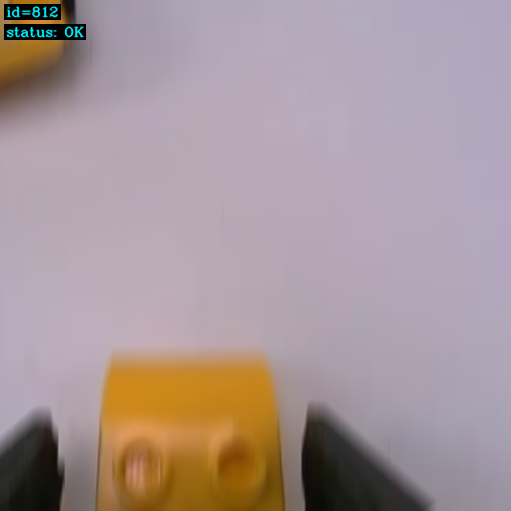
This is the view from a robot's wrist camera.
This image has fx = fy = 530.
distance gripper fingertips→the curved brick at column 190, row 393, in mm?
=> 10 mm
